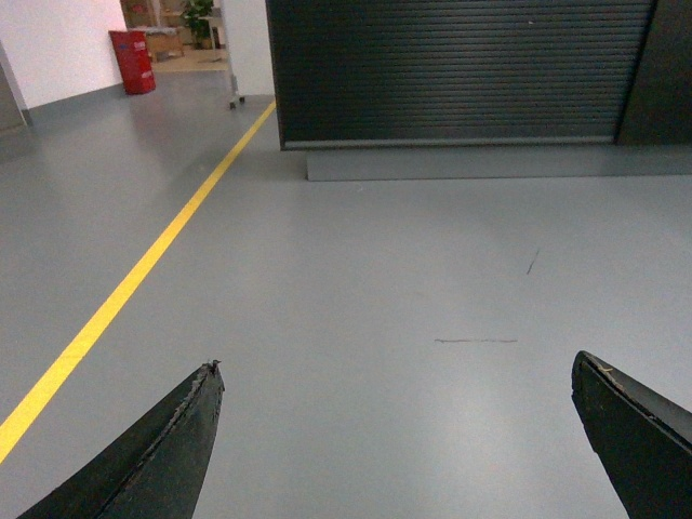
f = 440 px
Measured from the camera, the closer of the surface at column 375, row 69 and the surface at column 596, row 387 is the surface at column 596, row 387.
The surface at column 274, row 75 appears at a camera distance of 1.61 m.
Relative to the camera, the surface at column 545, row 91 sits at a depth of 1.65 m.
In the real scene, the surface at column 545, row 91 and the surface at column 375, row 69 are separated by 0.66 m, point to point.
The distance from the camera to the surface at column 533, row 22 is 1.53 m.
